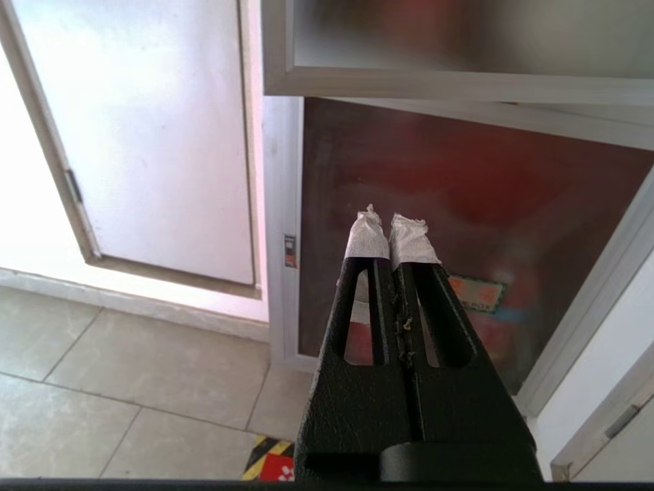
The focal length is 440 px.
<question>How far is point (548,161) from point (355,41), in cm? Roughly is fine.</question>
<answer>Approx. 37cm.</answer>
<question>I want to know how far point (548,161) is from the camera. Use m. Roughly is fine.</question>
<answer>Approx. 0.65m.</answer>
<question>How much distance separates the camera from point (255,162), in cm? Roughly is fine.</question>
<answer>Approx. 102cm.</answer>
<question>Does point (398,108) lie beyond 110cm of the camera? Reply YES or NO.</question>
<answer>NO.</answer>
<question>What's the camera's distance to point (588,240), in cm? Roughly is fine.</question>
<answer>Approx. 71cm.</answer>
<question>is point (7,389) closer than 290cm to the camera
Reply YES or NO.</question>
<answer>YES.</answer>
